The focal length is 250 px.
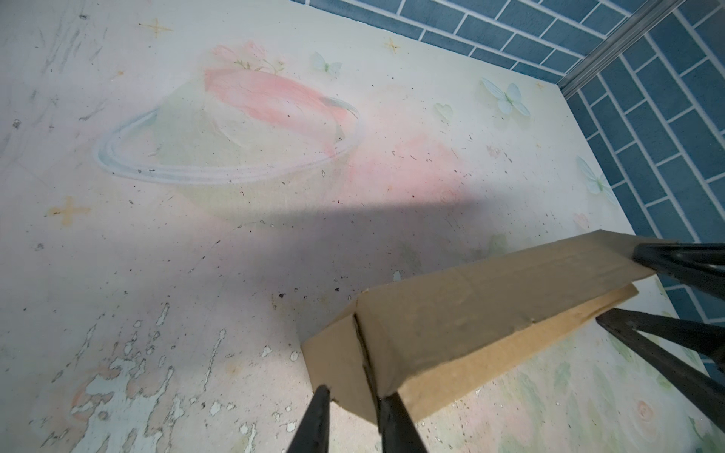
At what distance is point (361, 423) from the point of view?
21.7 centimetres

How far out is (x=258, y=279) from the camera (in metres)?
0.230

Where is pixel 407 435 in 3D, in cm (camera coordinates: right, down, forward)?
(1.5, 4.7, 6.8)

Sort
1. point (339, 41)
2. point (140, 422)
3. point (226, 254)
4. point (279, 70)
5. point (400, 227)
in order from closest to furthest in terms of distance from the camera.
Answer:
point (140, 422) < point (226, 254) < point (400, 227) < point (279, 70) < point (339, 41)

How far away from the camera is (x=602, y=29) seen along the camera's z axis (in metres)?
0.536

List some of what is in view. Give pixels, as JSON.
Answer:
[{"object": "box", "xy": [471, 314]}]

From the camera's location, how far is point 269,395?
20.4 centimetres

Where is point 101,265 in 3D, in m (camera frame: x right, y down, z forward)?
(-0.194, 0.012, 0.197)

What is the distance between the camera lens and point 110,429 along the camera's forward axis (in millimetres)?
168

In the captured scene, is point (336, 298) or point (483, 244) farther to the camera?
point (483, 244)

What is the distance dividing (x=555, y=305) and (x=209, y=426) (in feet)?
0.746

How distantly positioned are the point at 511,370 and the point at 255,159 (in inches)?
14.08

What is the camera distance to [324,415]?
77mm

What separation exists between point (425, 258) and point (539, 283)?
0.183 metres

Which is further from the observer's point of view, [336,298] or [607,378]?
[607,378]

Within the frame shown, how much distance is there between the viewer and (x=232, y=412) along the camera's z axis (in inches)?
7.57

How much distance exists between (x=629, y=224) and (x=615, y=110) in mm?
254

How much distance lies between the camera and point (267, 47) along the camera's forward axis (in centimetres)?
33.3
